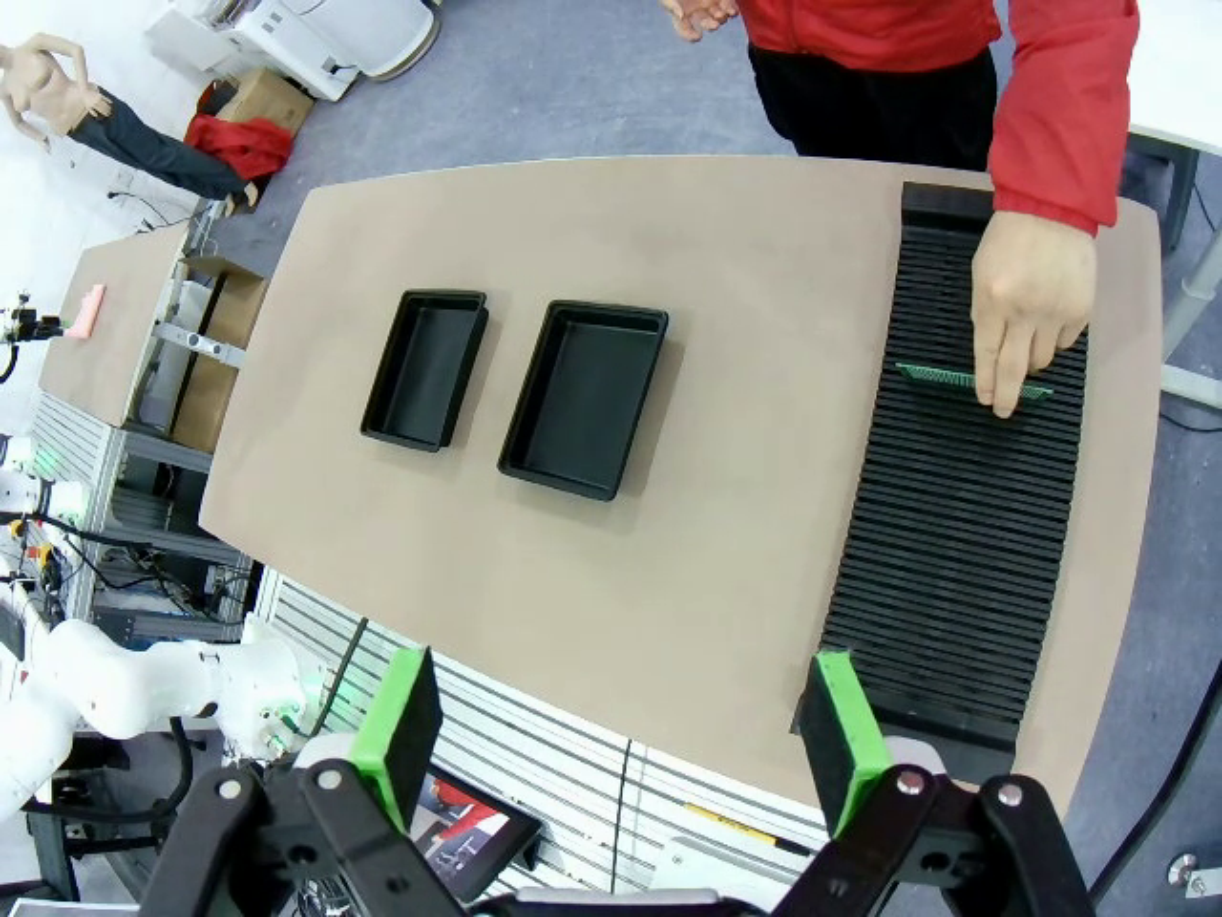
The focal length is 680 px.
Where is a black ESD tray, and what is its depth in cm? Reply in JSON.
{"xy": [430, 352], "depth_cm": 80.4}
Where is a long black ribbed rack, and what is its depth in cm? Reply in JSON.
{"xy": [940, 610], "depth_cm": 48.3}
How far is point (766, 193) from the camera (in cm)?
64.9
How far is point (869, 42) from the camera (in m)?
0.66
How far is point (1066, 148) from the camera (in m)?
0.34
